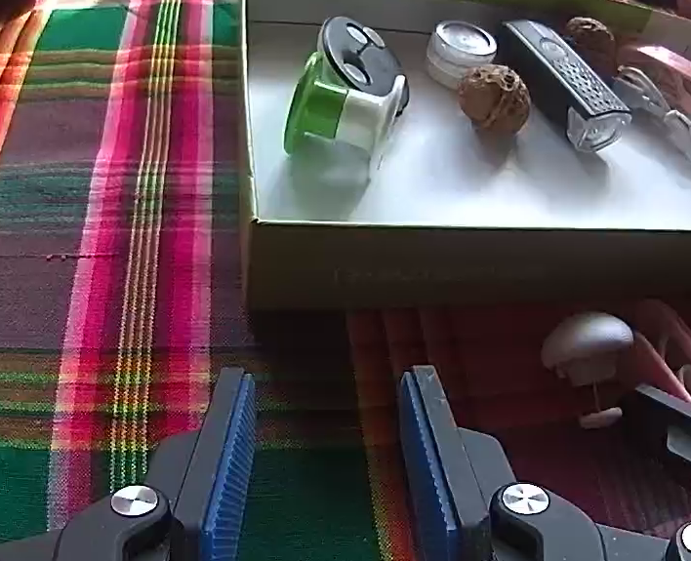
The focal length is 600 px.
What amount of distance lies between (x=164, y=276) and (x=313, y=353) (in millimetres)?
46

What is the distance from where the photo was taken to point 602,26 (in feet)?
0.776

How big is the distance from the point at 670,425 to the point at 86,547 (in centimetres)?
13.6

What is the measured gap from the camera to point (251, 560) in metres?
0.123

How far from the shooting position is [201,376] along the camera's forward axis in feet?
0.480

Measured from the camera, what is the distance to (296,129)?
0.173 meters

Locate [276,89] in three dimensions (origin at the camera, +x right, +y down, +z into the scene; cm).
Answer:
(-2.5, -7.0, 21.2)

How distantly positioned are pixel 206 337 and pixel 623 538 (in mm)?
111

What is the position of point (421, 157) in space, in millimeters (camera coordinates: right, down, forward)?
(26, -42, 205)

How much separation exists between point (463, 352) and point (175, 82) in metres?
0.141

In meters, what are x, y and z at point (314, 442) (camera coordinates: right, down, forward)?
(-0.007, 0.039, 0.142)

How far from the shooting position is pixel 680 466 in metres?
0.126

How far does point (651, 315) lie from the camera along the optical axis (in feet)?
0.558

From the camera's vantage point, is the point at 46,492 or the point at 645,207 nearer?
the point at 46,492

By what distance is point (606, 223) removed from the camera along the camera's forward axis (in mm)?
204

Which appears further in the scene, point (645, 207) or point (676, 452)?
point (645, 207)

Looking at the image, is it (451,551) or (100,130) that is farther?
(100,130)

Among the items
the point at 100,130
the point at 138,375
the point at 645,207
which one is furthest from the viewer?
the point at 645,207

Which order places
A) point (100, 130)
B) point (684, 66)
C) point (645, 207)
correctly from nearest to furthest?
point (100, 130) → point (645, 207) → point (684, 66)

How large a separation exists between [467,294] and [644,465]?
0.238ft

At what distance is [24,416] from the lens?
0.130m

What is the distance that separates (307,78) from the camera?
168 mm

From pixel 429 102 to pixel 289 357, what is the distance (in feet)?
0.400
